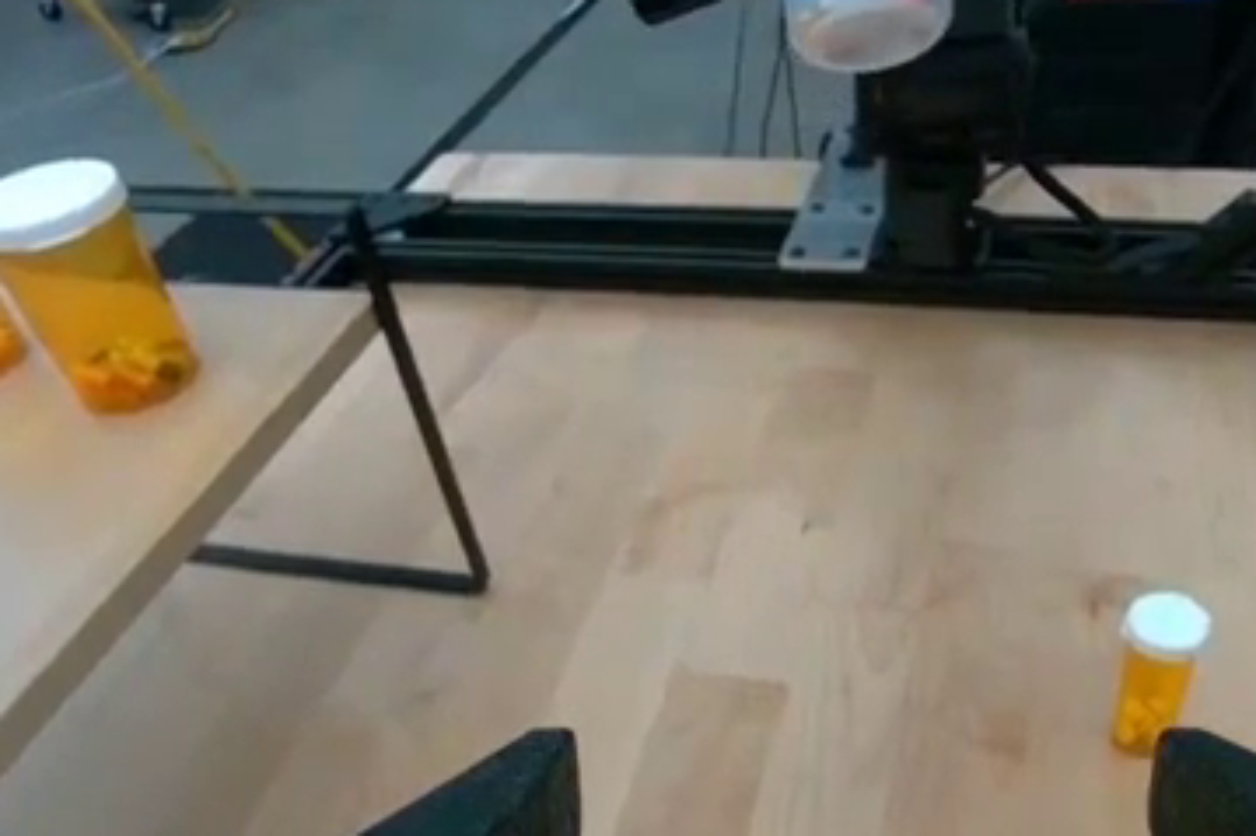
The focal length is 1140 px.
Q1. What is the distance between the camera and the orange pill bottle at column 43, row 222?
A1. around 31.6 cm

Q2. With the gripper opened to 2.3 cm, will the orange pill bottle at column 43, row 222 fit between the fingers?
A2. no

